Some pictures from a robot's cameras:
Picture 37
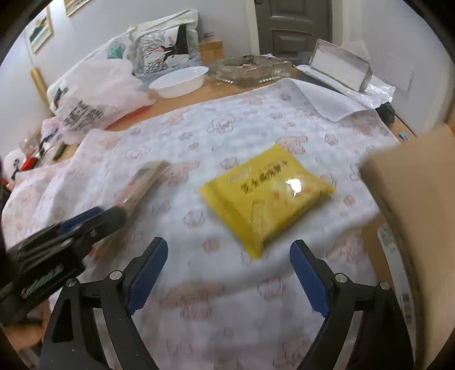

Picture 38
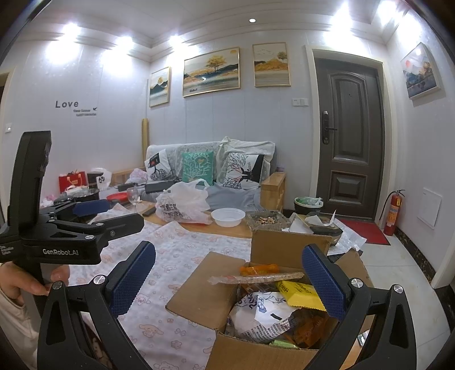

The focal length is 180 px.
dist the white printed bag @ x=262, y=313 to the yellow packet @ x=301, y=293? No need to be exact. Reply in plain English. A straight line from the white printed bag @ x=262, y=313 to the yellow packet @ x=301, y=293 would be 5 centimeters long.
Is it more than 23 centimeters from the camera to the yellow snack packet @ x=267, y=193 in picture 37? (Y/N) N
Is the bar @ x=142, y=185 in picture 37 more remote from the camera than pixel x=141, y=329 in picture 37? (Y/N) Y
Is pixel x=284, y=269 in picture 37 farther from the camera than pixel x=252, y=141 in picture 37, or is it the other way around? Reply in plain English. Comparing how far pixel x=284, y=269 in picture 37 and pixel x=252, y=141 in picture 37 are from the camera, the farther is pixel x=252, y=141 in picture 37.
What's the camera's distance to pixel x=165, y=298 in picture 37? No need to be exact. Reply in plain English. The camera sees pixel x=165, y=298 in picture 37 at a depth of 11 centimeters.
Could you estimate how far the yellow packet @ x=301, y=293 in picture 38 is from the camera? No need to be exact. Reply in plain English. The camera sees the yellow packet @ x=301, y=293 in picture 38 at a depth of 17 centimeters.
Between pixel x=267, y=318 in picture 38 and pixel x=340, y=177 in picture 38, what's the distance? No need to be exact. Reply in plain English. Measured in 3D, the distance from pixel x=267, y=318 in picture 38 to pixel x=340, y=177 in picture 38 is 211 centimeters.
